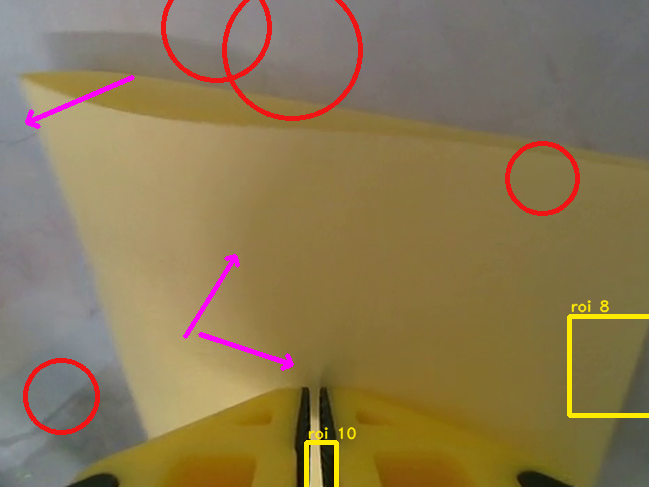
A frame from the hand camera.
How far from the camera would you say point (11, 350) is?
~19.3 centimeters
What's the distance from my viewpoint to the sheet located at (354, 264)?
~7.6 centimeters
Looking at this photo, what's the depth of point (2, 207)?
~13.8 centimeters
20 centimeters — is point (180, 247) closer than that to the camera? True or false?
true
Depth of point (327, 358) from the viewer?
~8.9 centimeters
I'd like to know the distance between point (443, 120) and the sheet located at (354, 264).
~2.4 centimeters
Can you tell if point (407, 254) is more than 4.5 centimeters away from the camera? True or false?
true
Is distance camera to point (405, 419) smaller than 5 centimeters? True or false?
false
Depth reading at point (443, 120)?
~6.1 centimeters
